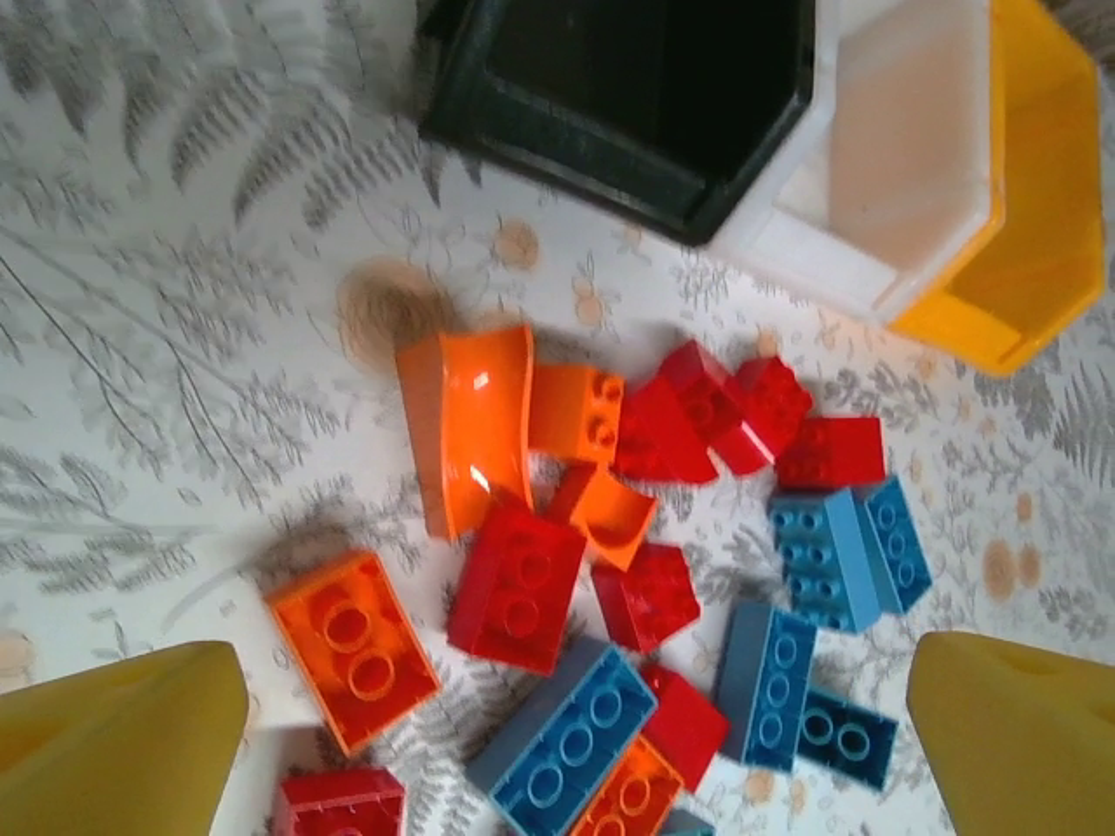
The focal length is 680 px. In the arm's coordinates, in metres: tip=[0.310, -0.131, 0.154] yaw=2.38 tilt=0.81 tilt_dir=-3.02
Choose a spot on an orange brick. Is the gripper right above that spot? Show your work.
Orange brick: pixel (352, 650)
Spot straight below the gripper: (341, 591)
Offset right in the picture ≈ 0.005 m
Offset up in the picture ≈ -0.016 m
Picture right, in the arm's axes = (cos(yaw), sin(yaw)) = (cos(2.38), sin(2.38)) = (-0.724, 0.690)
Picture up, in the arm's axes = (-sin(yaw), cos(yaw)) = (-0.690, -0.724)
Move = offset right × picture right + offset up × picture up = 0.005 × (-0.724, 0.690) + (-0.016) × (-0.690, -0.724) = (0.007, 0.015) m
Target = tip + move = (0.310, -0.131) + (0.007, 0.015) = (0.317, -0.116) m
Length of the move = √(0.007² + 0.015²) = 0.017 m
Lined up (within 0.02 m)? 0.017 < 0.02, so yes
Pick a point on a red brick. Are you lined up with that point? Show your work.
Red brick: pixel (518, 584)
Spot straight below the gripper: (341, 591)
Offset right in the picture ≈ 0.057 m
Offset up in the picture ≈ -0.001 m
Picture right, in the arm's axes = (cos(yaw), sin(yaw)) = (cos(2.38), sin(2.38)) = (-0.724, 0.690)
Picture up, in the arm's axes = (-sin(yaw), cos(yaw)) = (-0.690, -0.724)
Move = offset right × picture right + offset up × picture up = 0.057 × (-0.724, 0.690) + (-0.001) × (-0.690, -0.724) = (-0.041, 0.040) m
Target = tip + move = (0.310, -0.131) + (-0.041, 0.040) = (0.269, -0.091) m
Length of the move = √((-0.041)² + 0.040²) = 0.057 m
Lined up (within 0.02 m)? 0.057 ≥ 0.02, so no
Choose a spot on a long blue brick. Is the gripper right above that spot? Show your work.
Long blue brick: pixel (567, 741)
Spot straight below the gripper: (341, 591)
Offset right in the picture ≈ 0.081 m
Offset up in the picture ≈ -0.056 m
Picture right, in the arm's axes = (cos(yaw), sin(yaw)) = (cos(2.38), sin(2.38)) = (-0.724, 0.690)
Picture up, in the arm's axes = (-sin(yaw), cos(yaw)) = (-0.690, -0.724)
Move = offset right × picture right + offset up × picture up = 0.081 × (-0.724, 0.690) + (-0.056) × (-0.690, -0.724) = (-0.020, 0.096) m
Target = tip + move = (0.310, -0.131) + (-0.020, 0.096) = (0.290, -0.035) m
Length of the move = √((-0.020)² + 0.096²) = 0.098 m
Lined up (within 0.02 m)? 0.098 ≥ 0.02, so no
